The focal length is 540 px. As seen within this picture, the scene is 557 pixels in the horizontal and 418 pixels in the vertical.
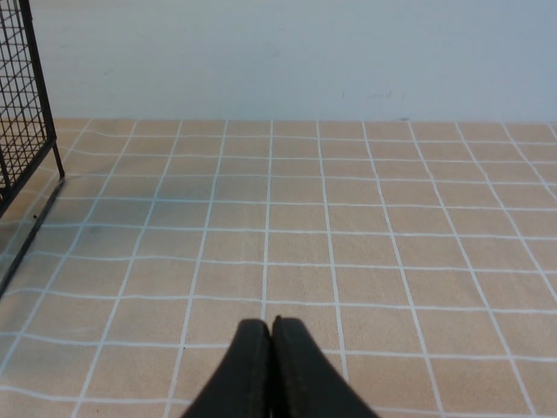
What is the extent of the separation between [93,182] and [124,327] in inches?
7.32

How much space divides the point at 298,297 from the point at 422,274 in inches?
3.63

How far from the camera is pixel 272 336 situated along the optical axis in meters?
0.104

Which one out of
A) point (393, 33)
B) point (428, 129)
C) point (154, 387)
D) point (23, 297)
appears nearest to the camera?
point (154, 387)

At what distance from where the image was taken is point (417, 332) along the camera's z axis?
13.43 inches

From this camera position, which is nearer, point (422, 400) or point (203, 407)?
point (203, 407)

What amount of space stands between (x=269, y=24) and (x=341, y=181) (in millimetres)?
169

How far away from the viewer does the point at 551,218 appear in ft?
1.487

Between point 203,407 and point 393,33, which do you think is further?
point 393,33

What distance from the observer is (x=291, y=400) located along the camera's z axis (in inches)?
3.22

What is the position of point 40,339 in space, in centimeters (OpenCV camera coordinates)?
(-14.5, 8.0, 32.4)

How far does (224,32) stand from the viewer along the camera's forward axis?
1.737ft

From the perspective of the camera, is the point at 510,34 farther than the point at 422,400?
Yes

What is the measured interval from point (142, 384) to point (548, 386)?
0.227m

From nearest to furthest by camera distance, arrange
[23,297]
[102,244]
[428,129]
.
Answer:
1. [23,297]
2. [102,244]
3. [428,129]

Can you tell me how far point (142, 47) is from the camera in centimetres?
53.7

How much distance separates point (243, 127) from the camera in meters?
0.577

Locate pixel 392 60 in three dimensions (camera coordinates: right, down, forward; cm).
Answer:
(11.3, -14.7, 55.0)

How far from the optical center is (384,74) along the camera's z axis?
558 mm

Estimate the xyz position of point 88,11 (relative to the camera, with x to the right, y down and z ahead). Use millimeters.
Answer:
(-182, -188, 516)

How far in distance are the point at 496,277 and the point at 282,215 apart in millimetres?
165

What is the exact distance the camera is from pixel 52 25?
523mm

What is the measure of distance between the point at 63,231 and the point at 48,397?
0.158m
